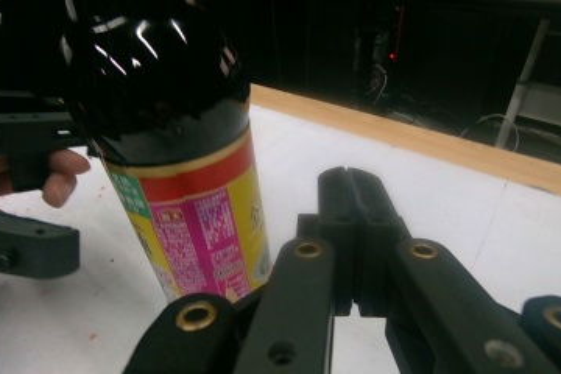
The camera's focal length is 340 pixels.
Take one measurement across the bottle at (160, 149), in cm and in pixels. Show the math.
Physical span ~ 5.5 cm
Edges: (101, 157), (251, 138)
Span in the image = sqrt((251 - 101)**2 + (157 - 138)**2) = 151 px
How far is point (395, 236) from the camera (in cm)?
7.8
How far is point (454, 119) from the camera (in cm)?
173.0
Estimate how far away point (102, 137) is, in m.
0.112
